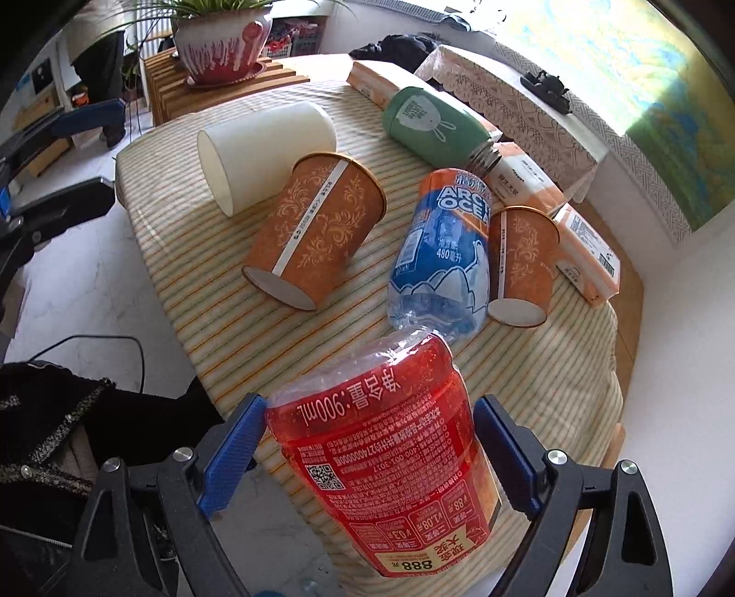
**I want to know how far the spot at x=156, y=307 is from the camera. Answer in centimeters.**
The camera is 81.6cm from the spot at x=156, y=307.

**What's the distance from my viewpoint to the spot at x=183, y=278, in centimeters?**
Maybe 17.4cm.

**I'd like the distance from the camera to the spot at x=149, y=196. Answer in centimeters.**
18.7cm, roughly.

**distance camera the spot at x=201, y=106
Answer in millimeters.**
Close to 279mm.

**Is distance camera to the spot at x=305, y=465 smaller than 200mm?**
yes

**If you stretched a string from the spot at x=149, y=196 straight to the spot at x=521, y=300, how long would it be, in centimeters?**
It comes to 33.2cm.

